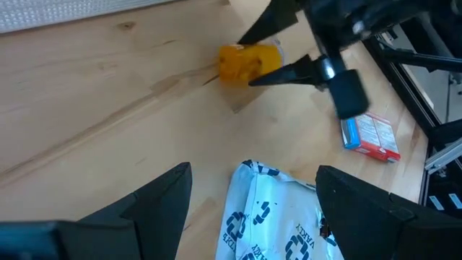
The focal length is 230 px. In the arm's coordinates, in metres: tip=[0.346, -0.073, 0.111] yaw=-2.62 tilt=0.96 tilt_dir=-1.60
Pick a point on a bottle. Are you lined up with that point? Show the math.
Bottle: at (245, 61)
Spot straight below the gripper: (160, 202)
Offset right in the image ≈ 0.052 m
Offset up in the image ≈ 0.140 m
Image right, in the arm's axes = (cos(yaw), sin(yaw)) = (cos(-2.62), sin(-2.62)) = (-0.867, -0.498)
Image up, in the arm's axes = (-sin(yaw), cos(yaw)) = (0.498, -0.867)
Move = offset right × image right + offset up × image up = 0.052 × (-0.867, -0.498) + 0.140 × (0.498, -0.867) = (0.025, -0.147) m
Goal = tip + move = (0.346, -0.073) + (0.025, -0.147) = (0.371, -0.220) m
Length of the move = √(0.025² + (-0.147)²) = 0.149 m
Lined up (within 0.02 m)? 0.149 ≥ 0.02, so no
